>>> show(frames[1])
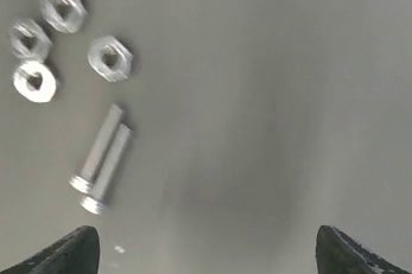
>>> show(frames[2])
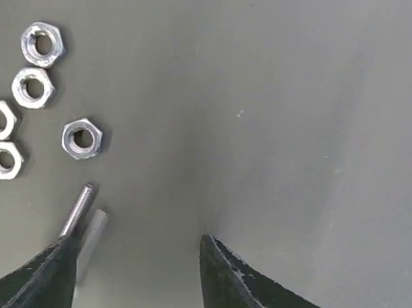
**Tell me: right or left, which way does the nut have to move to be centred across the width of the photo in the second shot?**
right

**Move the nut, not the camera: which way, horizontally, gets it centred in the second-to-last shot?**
right

